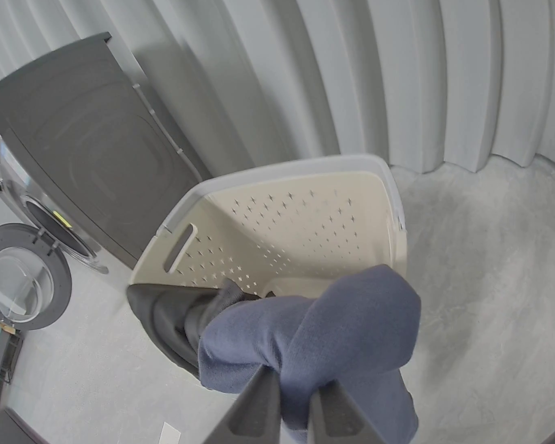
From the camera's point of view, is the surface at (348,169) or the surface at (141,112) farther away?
surface at (141,112)

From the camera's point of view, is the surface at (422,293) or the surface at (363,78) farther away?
surface at (363,78)

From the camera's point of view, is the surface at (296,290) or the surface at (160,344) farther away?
surface at (296,290)

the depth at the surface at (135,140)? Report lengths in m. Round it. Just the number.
0.53

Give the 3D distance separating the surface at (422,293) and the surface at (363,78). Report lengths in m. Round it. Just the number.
0.62

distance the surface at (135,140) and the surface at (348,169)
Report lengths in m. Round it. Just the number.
0.58

